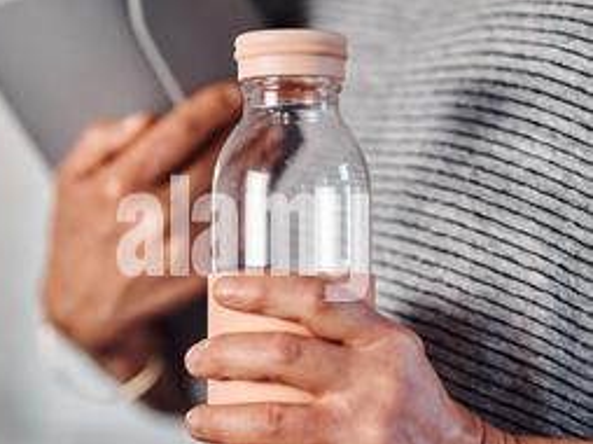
Q1. How far apart, point to point, are the rolled yoga mat at (96, 3) and the screw-top lid at (290, 54), in inches? No need to be exact. Say it as you would aloud.
A1. Eleven inches

Q2. What depth would a depth sensor at the camera report for the screw-top lid at (290, 54), in inches? No need to be exact. Say it as you would aloud.
A2. Forty-one inches

Q3. Say which is nearer to the lens: the rolled yoga mat at (96, 3) or the glass water bottle at (288, 232).
A3. The glass water bottle

